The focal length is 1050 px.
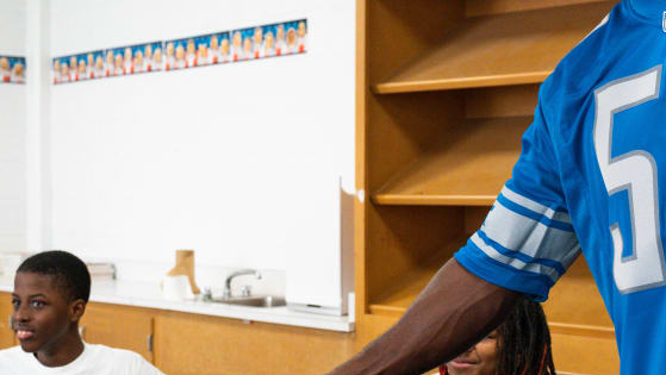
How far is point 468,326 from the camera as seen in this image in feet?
4.41

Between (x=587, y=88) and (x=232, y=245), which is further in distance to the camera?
(x=232, y=245)

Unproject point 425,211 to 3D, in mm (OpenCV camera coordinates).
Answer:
(350, 89, 3927)

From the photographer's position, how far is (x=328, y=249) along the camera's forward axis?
15.0ft

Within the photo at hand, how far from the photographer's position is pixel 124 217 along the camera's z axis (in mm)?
5798

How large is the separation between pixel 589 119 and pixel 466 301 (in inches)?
12.4

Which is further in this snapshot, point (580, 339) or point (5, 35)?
point (5, 35)

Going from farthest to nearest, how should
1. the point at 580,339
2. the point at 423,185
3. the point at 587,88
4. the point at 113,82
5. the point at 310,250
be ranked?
the point at 113,82, the point at 310,250, the point at 423,185, the point at 580,339, the point at 587,88

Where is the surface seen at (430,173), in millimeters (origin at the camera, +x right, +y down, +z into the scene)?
(353, -51, 3761)

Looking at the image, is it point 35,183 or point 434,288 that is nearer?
point 434,288

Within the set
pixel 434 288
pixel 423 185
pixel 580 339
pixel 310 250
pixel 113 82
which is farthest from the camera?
pixel 113 82

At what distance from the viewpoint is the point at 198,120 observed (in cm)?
537

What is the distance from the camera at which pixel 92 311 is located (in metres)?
5.07

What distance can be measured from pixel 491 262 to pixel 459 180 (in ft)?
7.52

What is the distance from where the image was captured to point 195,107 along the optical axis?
538cm

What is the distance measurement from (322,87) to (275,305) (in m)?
0.98

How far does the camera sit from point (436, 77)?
3619 millimetres

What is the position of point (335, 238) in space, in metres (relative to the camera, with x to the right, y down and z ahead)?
(0.01, 0.22, 4.55)

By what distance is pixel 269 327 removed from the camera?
4164 millimetres

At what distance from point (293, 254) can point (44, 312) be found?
6.94ft

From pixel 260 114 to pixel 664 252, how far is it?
4.05 meters

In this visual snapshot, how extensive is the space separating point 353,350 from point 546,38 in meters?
1.32

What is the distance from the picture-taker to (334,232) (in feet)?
14.9
